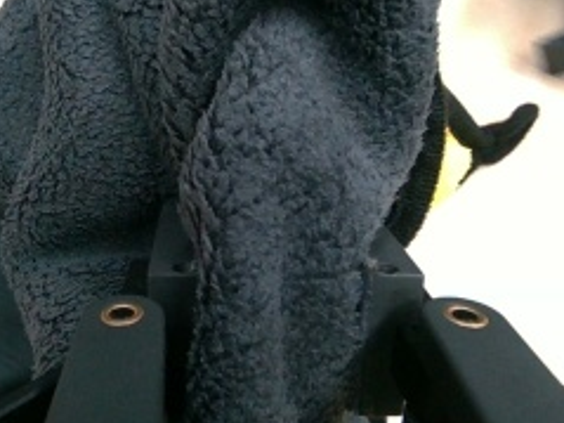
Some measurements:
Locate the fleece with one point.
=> (x=284, y=93)
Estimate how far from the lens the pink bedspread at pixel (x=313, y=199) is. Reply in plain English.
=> I can't tell, because I don't see any pink bedspread.
